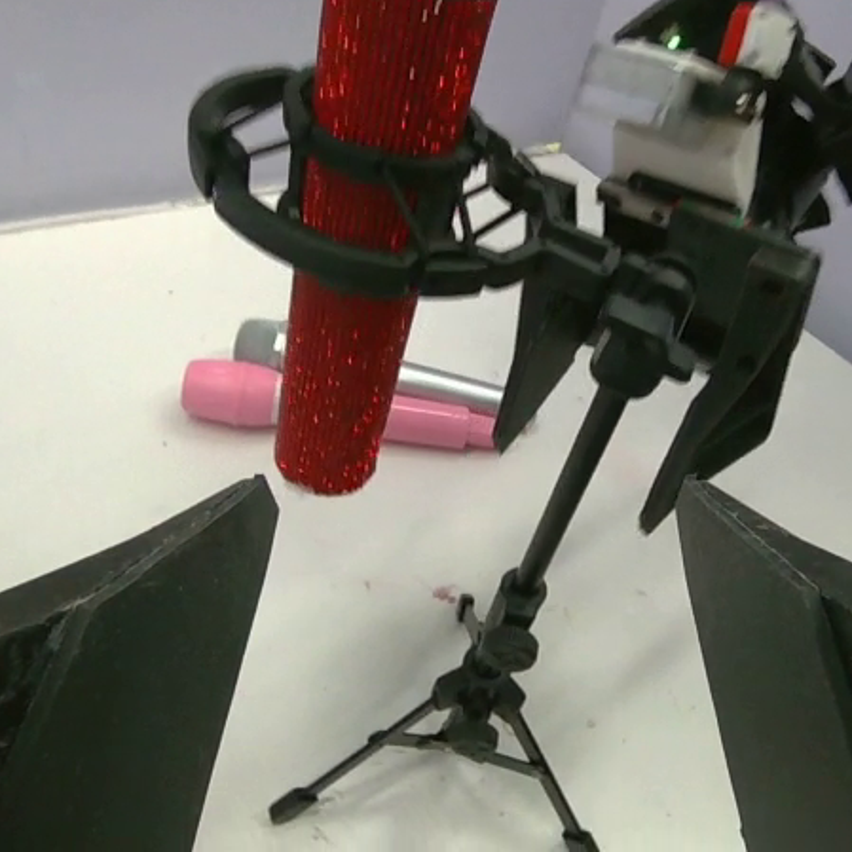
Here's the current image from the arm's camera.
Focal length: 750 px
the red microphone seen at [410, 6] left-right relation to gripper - left
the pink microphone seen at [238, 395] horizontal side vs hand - left
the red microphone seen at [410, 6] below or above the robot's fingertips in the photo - above
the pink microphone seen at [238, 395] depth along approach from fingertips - 24.8 cm
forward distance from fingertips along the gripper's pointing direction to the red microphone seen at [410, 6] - 8.4 cm
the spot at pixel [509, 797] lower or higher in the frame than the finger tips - lower
